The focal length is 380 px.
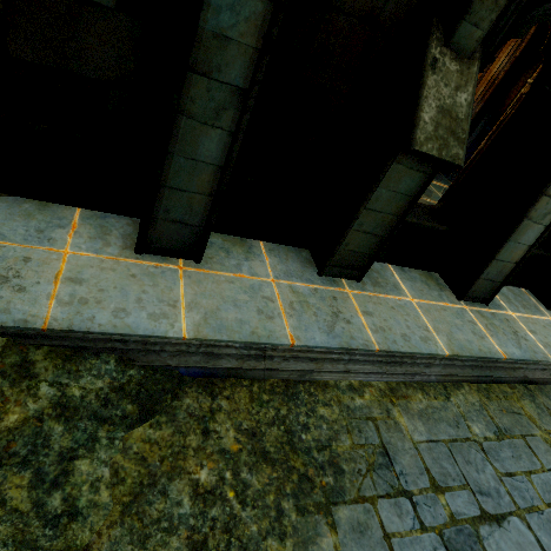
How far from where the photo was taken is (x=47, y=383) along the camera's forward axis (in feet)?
9.58

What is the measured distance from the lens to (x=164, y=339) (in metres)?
3.44

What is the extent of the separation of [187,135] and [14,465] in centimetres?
281

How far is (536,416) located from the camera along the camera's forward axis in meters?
5.18

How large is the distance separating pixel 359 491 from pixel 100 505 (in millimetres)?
2085

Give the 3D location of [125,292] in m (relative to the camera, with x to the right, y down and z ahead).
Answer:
(-1.43, 0.15, 3.58)

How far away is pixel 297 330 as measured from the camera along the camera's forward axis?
4134 mm

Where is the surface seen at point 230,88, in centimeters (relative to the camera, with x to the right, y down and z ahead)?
(-41, -168, 324)

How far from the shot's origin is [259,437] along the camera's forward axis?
342 centimetres

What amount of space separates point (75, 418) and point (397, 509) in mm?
2778

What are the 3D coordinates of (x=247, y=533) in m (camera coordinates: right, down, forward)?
(-0.20, 1.84, 2.86)

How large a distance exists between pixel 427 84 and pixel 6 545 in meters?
4.83

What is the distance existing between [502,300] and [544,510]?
3.47 metres

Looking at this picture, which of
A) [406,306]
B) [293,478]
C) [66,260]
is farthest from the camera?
[406,306]

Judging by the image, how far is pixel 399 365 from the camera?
4.67m

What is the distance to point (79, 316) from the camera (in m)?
3.21

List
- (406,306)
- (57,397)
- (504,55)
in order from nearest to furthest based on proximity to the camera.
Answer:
(57,397)
(406,306)
(504,55)

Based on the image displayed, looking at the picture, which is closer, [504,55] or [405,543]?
[405,543]

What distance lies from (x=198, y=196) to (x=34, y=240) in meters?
1.62

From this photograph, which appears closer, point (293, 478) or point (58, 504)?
point (58, 504)

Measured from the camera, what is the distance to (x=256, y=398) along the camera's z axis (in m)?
3.67

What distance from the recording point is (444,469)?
397 cm

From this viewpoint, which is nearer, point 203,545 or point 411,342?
point 203,545
